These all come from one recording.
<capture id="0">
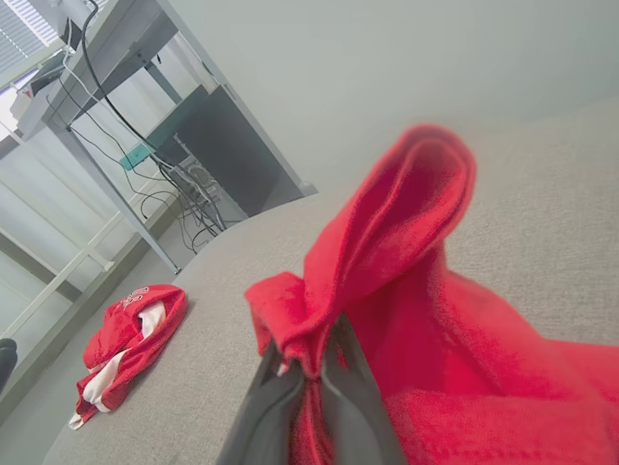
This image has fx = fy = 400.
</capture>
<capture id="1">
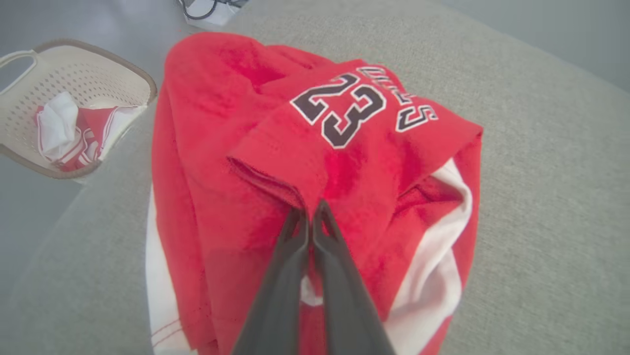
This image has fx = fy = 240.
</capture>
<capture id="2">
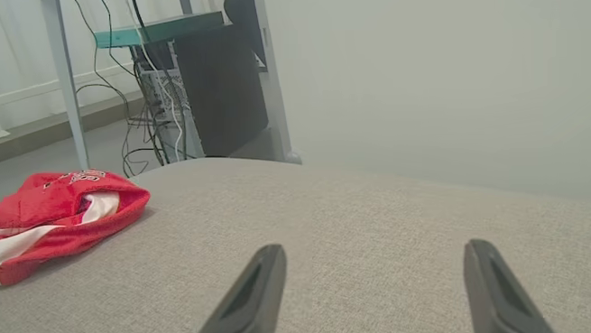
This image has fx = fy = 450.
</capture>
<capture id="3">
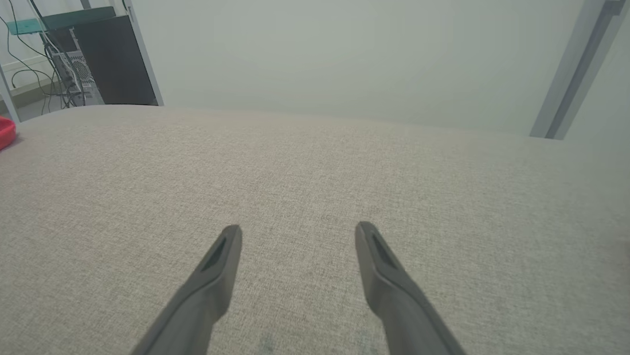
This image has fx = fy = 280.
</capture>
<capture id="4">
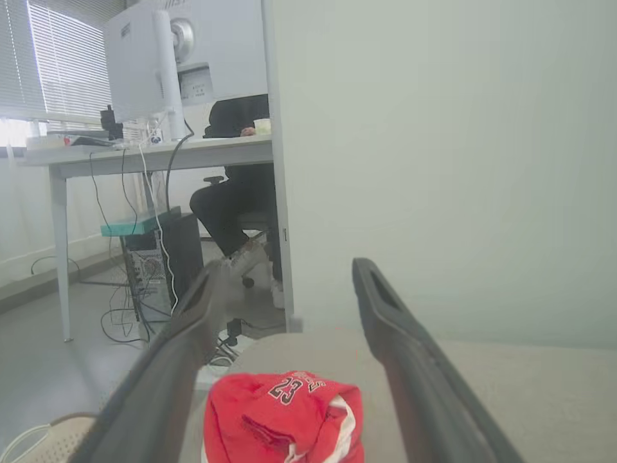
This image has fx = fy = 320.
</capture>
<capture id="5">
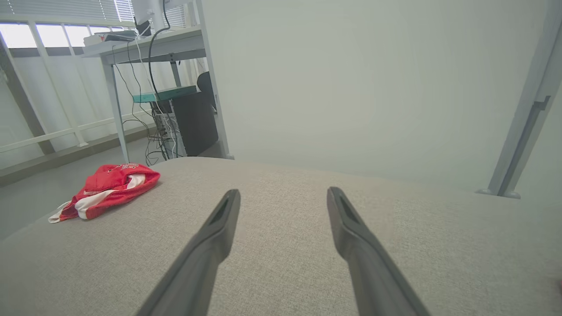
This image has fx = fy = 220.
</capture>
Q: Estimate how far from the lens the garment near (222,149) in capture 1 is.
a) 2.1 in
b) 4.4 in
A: b) 4.4 in
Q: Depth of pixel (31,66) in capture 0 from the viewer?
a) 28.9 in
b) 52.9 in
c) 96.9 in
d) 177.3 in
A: c) 96.9 in
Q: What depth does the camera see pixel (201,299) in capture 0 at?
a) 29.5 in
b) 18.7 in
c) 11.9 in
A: b) 18.7 in
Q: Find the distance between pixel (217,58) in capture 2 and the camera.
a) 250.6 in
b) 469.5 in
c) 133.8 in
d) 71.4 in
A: d) 71.4 in
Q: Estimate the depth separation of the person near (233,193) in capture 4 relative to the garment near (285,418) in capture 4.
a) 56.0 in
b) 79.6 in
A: a) 56.0 in
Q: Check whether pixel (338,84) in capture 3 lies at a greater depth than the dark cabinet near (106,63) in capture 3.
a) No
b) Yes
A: a) No
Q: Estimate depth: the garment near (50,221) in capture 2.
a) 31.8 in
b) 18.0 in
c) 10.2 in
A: b) 18.0 in
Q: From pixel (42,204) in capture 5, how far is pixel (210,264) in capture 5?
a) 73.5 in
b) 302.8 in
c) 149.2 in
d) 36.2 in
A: a) 73.5 in
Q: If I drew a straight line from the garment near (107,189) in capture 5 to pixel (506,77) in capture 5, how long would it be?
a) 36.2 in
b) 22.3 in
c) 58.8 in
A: a) 36.2 in
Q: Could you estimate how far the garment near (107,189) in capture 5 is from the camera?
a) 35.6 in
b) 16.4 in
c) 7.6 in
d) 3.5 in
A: b) 16.4 in
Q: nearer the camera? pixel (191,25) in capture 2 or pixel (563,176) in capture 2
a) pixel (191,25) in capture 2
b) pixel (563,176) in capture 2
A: b) pixel (563,176) in capture 2
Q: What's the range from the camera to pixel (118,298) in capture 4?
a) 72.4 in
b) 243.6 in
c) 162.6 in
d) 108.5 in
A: a) 72.4 in
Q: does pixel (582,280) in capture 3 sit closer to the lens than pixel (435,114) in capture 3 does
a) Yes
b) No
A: a) Yes
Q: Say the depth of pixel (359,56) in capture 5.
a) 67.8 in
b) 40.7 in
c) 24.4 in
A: c) 24.4 in
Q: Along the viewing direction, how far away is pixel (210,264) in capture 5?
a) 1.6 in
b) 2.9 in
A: b) 2.9 in
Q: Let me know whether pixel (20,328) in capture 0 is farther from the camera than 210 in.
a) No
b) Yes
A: a) No
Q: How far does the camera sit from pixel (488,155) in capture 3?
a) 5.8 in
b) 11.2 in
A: b) 11.2 in
